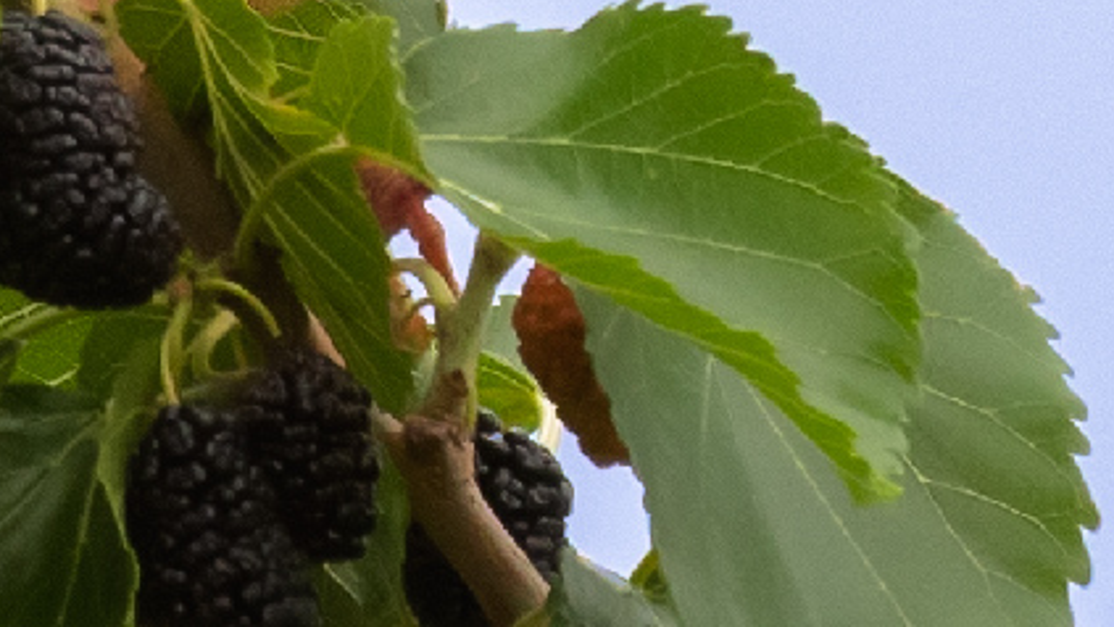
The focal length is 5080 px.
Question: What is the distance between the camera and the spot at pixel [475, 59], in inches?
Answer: The spot at pixel [475, 59] is at a depth of 14.3 inches.

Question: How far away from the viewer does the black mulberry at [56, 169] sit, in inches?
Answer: The camera sees the black mulberry at [56, 169] at a depth of 13.9 inches.

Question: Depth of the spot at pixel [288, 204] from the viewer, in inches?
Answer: The spot at pixel [288, 204] is at a depth of 14.3 inches.

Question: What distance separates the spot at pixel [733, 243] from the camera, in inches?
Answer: The distance between the lens and the spot at pixel [733, 243] is 13.9 inches.

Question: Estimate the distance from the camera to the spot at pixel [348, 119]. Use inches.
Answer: Seen from the camera, the spot at pixel [348, 119] lies at a depth of 13.9 inches.

